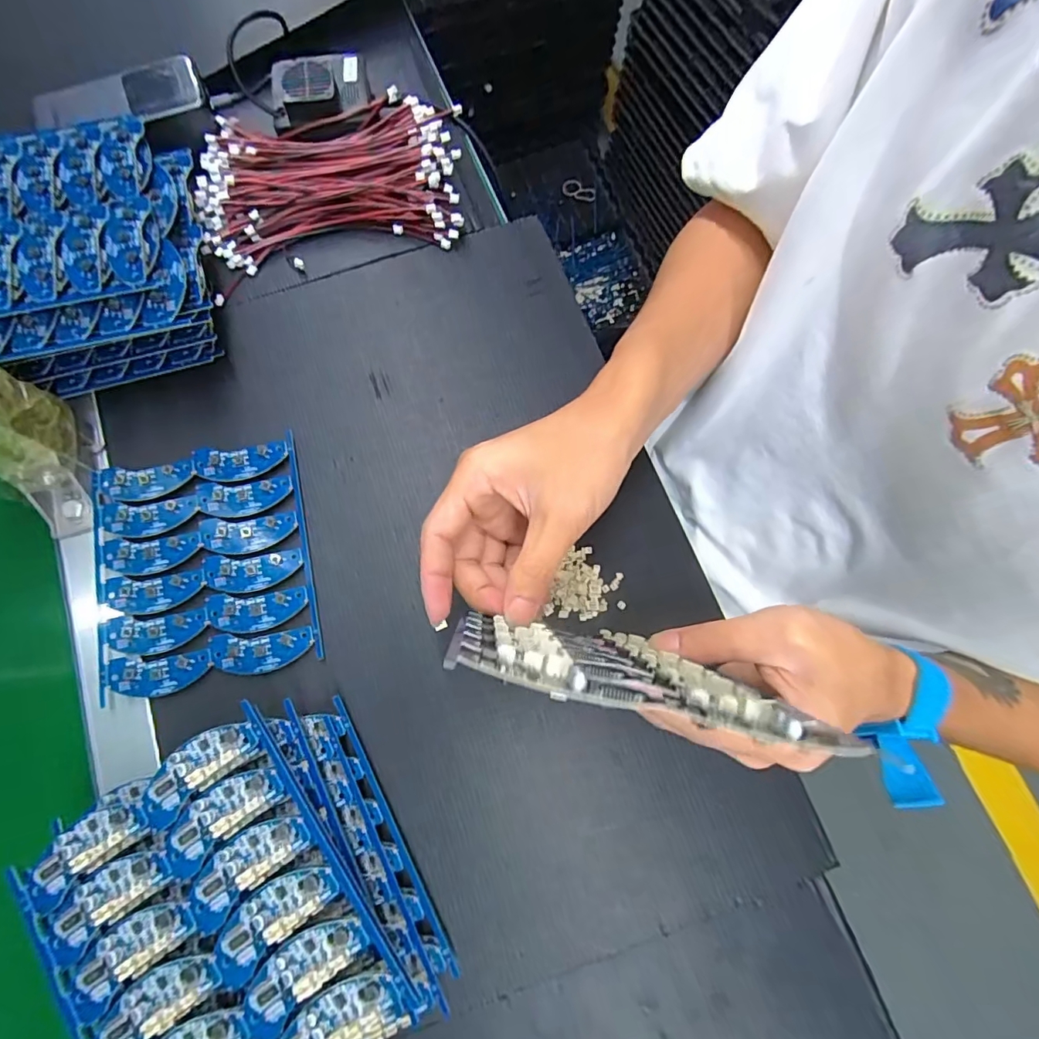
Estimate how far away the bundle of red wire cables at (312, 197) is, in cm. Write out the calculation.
Opposite edges: (193, 194), (460, 156)
Physical size ≈ 21.3 cm
Size in the image = √((460 - 193)² + (194 - 156)²) = 270 px
Focal length ≈ 510 px
Distance from the camera = focal length × physical size / size in the image = 510 × 21.3 / 270 = 40.2 cm
